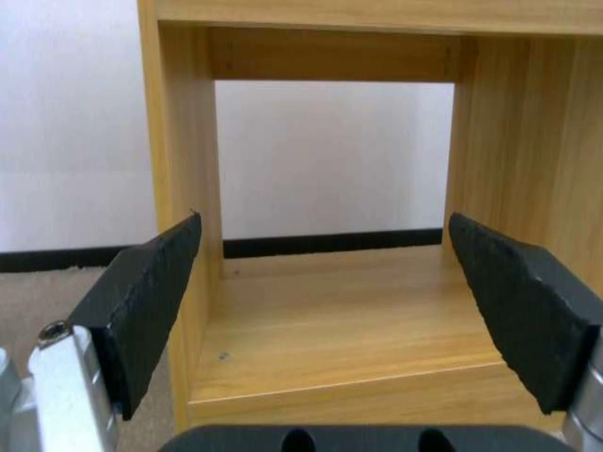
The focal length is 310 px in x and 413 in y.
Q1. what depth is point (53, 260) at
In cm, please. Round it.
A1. 101

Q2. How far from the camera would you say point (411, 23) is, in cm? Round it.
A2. 26

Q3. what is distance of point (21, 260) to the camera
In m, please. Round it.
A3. 1.01

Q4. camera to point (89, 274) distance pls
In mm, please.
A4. 1001

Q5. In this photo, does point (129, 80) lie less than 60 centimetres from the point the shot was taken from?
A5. no

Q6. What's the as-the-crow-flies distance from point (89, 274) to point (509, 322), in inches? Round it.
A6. 47

